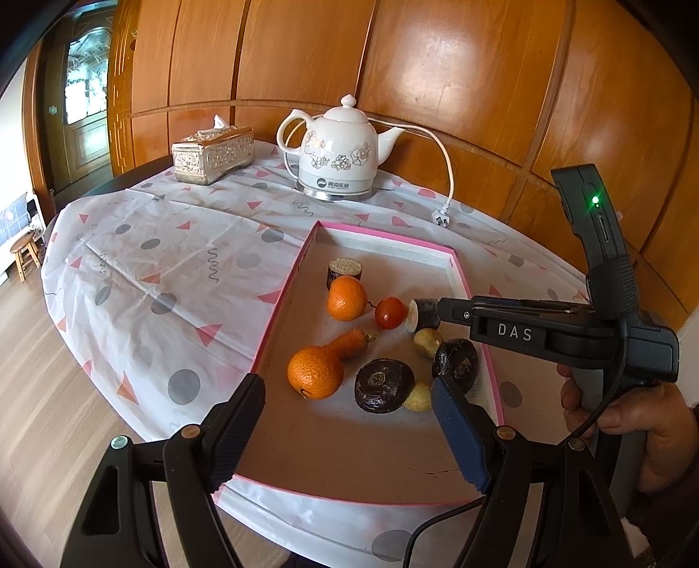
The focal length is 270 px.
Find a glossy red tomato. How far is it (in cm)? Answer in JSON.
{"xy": [389, 314], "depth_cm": 24.1}
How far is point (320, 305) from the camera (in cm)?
26.3
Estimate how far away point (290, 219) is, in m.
0.380
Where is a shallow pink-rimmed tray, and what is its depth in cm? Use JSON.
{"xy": [326, 448], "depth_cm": 16.7}
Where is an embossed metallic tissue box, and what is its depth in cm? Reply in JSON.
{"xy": [205, 154], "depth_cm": 42.1}
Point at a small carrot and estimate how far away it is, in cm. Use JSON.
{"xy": [350, 344], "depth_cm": 21.3}
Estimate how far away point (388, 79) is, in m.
0.411
